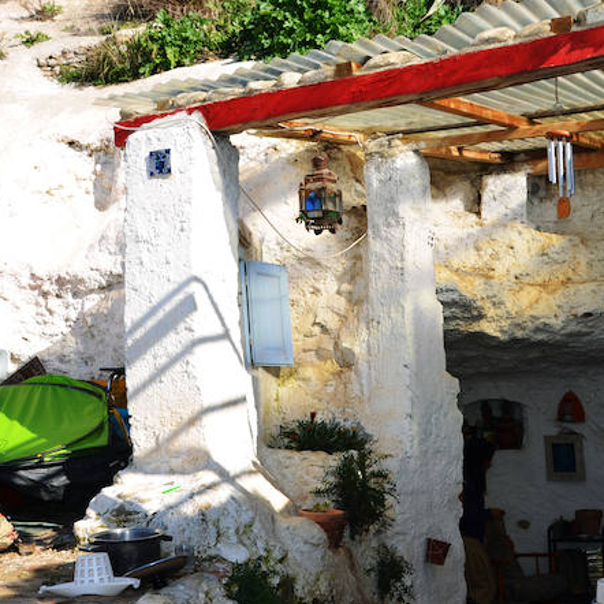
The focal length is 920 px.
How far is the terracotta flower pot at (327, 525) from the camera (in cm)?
694.9
